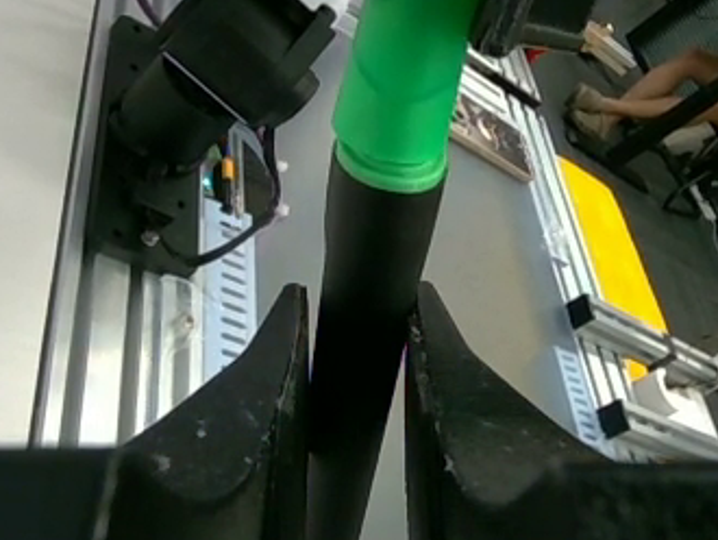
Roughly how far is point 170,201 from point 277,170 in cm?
11.2

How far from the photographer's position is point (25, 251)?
450mm

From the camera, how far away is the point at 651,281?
3552 mm

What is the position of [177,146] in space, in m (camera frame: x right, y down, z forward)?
(-0.110, -0.075, 0.513)

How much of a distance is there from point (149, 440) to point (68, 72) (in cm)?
49.8

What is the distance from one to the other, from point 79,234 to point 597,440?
1.622ft

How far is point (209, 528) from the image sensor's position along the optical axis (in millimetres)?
46

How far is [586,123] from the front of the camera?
3.829 metres

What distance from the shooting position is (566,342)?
0.812 metres

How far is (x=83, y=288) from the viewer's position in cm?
46.2

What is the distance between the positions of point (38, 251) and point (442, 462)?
0.417 meters

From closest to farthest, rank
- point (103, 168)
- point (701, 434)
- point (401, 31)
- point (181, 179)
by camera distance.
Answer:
point (401, 31), point (103, 168), point (181, 179), point (701, 434)

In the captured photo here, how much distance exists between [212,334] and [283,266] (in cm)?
9.3

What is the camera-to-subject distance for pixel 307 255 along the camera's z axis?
1.999 ft

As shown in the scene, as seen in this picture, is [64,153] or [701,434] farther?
[701,434]

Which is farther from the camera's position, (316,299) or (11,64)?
(316,299)

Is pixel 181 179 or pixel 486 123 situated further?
pixel 486 123

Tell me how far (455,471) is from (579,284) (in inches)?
33.45

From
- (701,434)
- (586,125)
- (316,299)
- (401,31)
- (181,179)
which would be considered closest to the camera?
(401,31)

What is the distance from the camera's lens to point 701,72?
388.0cm

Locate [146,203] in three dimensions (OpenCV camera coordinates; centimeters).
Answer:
(-12.5, -4.0, 50.3)

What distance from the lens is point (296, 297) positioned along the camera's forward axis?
145 millimetres

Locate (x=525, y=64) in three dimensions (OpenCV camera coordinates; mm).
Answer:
(226, -280, 1138)
